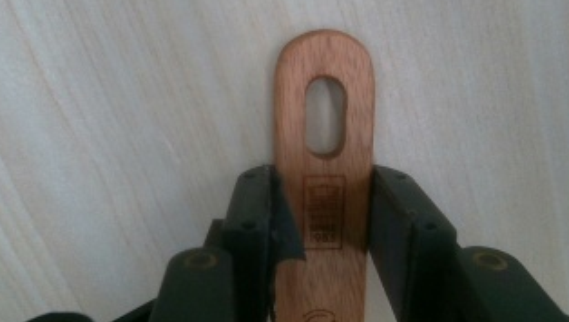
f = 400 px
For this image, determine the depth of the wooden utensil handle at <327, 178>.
roughly 86 mm
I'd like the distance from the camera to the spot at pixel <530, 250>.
roughly 118 mm
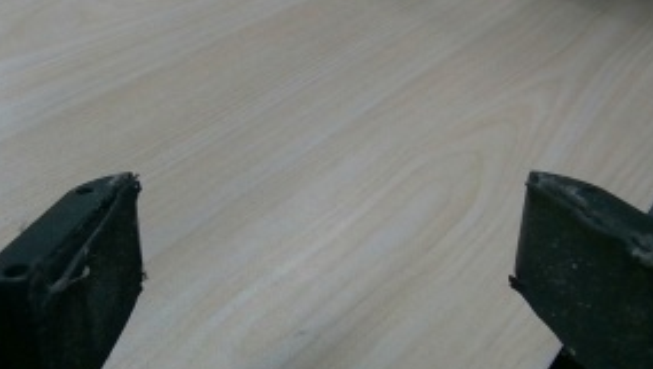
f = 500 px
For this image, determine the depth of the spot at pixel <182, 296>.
roughly 154 mm
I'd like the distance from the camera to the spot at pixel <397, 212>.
roughly 189 mm
